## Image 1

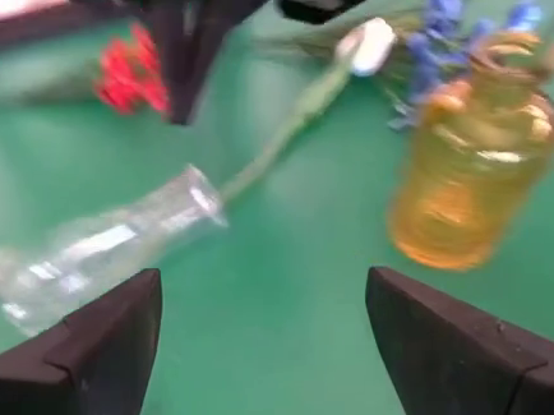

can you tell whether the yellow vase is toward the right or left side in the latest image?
right
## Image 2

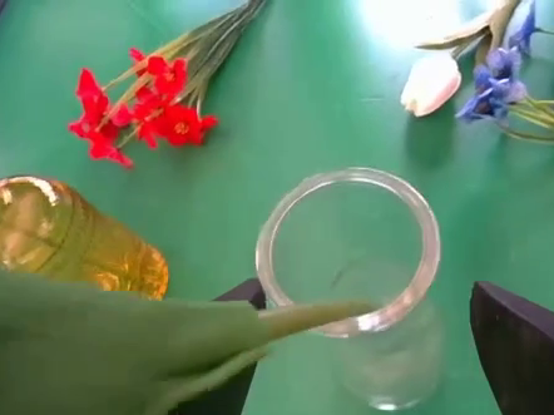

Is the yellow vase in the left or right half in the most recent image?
left
